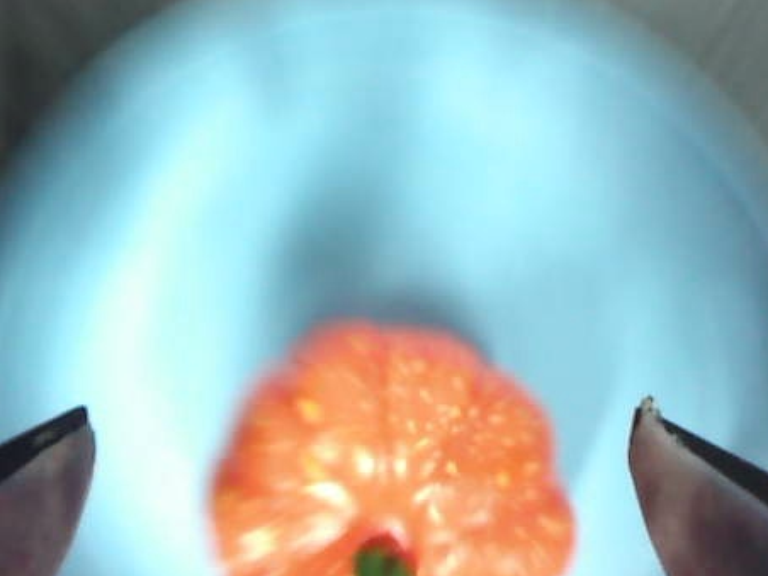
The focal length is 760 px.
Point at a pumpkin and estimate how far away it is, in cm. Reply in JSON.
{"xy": [395, 503], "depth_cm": 14.6}
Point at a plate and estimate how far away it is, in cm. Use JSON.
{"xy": [388, 128], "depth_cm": 20.0}
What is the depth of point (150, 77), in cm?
18.0
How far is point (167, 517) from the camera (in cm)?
20.0
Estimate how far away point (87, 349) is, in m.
0.199
